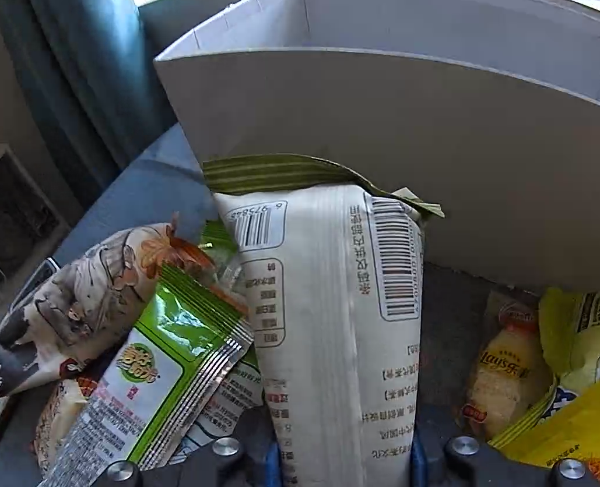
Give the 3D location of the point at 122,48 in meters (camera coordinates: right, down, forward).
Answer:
(-0.299, -0.329, 0.477)

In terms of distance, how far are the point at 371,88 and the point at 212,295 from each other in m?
0.110

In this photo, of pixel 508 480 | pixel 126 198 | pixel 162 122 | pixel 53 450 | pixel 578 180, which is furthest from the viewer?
pixel 162 122

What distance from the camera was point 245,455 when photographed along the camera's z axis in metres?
0.074

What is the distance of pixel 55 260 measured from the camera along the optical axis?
0.265 m

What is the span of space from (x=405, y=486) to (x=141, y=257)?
16.4 cm

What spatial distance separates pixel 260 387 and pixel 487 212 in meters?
0.128

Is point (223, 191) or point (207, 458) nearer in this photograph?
point (207, 458)

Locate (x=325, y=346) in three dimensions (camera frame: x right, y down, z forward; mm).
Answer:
(6, 23, 79)

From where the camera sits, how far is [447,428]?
80 mm

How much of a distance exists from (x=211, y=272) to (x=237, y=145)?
70 mm

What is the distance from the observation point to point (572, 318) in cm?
12.2

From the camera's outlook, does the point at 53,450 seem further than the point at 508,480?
Yes

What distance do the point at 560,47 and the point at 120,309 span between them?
14.37 inches

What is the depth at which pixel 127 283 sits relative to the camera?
0.571 ft

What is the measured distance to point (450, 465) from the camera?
66mm

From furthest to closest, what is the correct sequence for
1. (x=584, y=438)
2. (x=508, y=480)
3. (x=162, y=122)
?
(x=162, y=122) → (x=584, y=438) → (x=508, y=480)

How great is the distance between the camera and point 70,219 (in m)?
0.848

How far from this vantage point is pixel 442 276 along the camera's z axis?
0.186 m

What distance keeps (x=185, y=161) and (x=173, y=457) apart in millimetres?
255

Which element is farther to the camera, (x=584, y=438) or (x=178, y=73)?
(x=178, y=73)

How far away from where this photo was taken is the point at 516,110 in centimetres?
11.0

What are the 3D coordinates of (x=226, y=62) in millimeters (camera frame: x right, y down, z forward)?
(-36, -84, 149)
